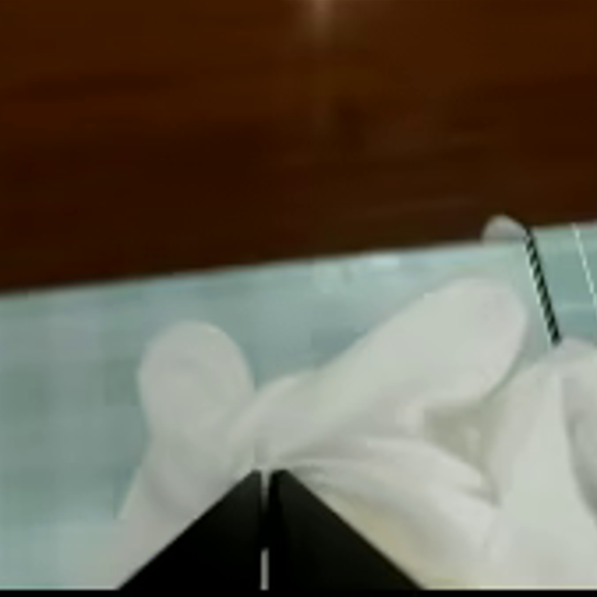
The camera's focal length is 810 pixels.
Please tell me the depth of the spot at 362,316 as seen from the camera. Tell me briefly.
About 59.7 cm from the camera.
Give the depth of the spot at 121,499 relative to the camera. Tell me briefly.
Maybe 54.3 cm.
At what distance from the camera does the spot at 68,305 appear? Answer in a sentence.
It's 59.2 cm away.
